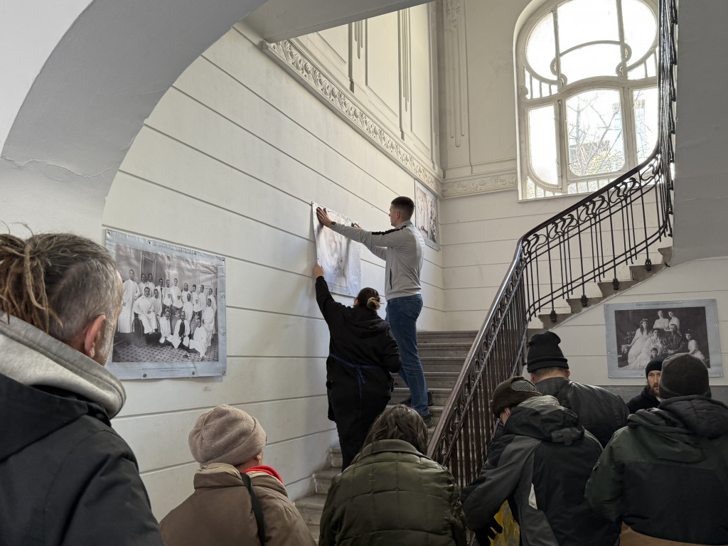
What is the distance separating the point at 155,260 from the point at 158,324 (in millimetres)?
360

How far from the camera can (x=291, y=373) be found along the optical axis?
4.47m

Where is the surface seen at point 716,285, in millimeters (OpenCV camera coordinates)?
(3254, 115, 5620)

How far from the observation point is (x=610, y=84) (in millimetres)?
8806

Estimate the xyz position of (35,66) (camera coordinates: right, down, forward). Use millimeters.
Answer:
(-1149, -722, 2000)

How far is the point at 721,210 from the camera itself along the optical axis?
16.9 ft

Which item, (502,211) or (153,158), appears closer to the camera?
(153,158)

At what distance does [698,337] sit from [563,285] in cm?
126

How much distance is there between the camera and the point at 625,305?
5692mm

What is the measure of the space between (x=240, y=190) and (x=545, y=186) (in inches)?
235

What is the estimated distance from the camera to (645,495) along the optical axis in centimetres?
220

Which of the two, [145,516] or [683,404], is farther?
[683,404]

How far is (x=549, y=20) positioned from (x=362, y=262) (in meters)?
5.84

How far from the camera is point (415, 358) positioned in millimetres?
4608

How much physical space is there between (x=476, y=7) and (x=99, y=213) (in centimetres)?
837

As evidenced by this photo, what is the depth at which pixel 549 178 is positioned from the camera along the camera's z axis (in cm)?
890

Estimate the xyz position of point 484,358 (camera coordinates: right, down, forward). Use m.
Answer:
(0.82, 0.59, 4.07)

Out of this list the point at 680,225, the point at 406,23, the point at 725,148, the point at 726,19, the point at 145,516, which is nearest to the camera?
the point at 145,516

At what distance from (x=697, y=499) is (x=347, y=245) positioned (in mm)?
3810

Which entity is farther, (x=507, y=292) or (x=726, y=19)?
(x=507, y=292)

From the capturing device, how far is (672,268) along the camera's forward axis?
5.72 meters

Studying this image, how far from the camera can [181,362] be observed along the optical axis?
11.0ft

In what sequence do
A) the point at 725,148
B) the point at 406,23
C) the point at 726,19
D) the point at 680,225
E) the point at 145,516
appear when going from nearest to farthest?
the point at 145,516
the point at 726,19
the point at 725,148
the point at 680,225
the point at 406,23
